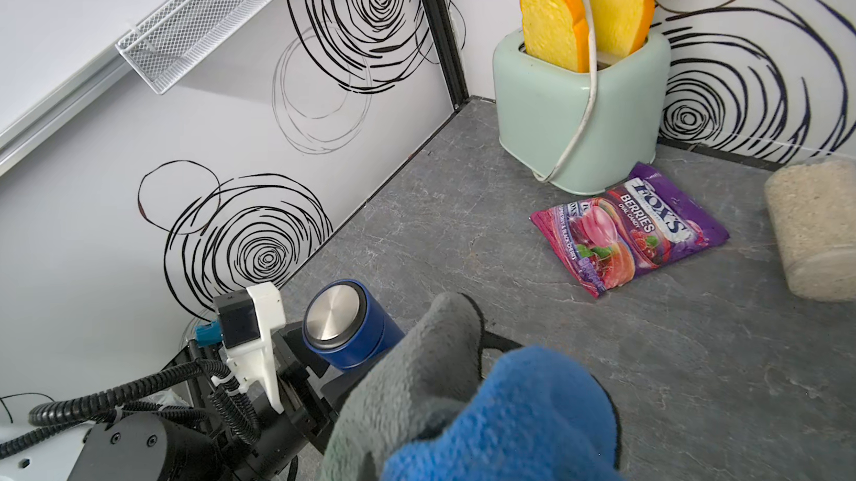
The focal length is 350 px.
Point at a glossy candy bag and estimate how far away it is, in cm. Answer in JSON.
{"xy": [619, 233], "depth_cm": 41.9}
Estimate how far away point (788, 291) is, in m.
0.354
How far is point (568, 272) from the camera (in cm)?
45.9
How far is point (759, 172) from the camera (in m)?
0.429
